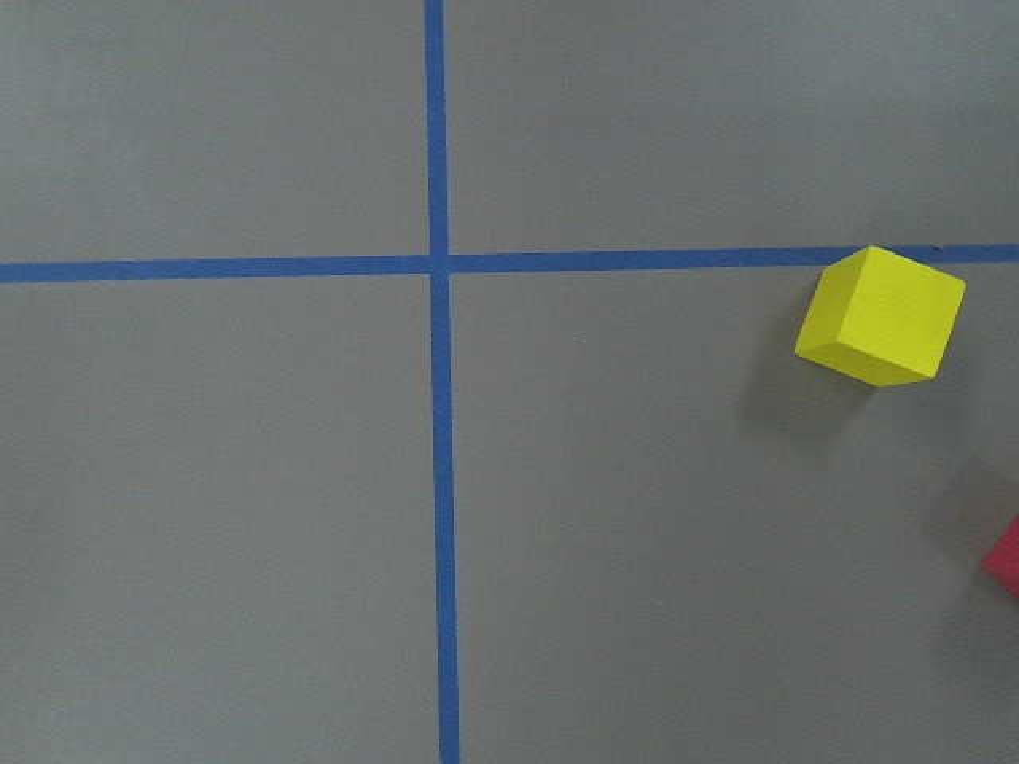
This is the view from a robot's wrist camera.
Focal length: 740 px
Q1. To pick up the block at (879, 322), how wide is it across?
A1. From the image, the width of the block at (879, 322) is estimated at 6.6 centimetres.

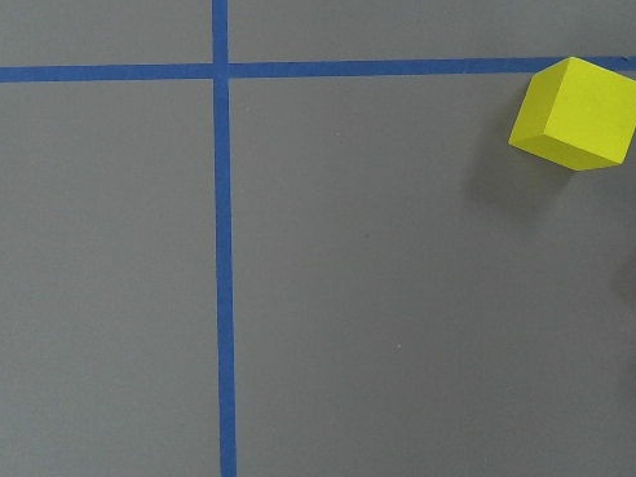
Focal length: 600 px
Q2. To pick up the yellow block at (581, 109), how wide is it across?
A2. From the image, the width of the yellow block at (581, 109) is estimated at 6.4 centimetres.

